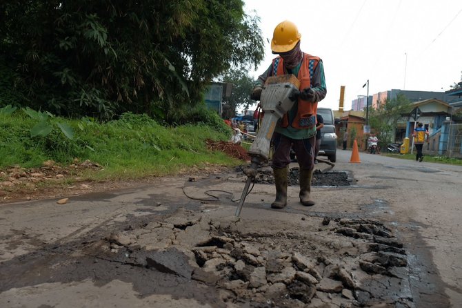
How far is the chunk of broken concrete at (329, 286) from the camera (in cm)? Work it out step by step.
Opposite edges: (316, 284), (343, 288)
Physical size ≈ 13.6 cm
Size in the image = √((343 − 316)² + (288 − 284)²) = 27 px
Focal length ≈ 350 px
Depth = focal length × physical size / size in the image = 350 × 13.6 / 27 = 176.3 cm
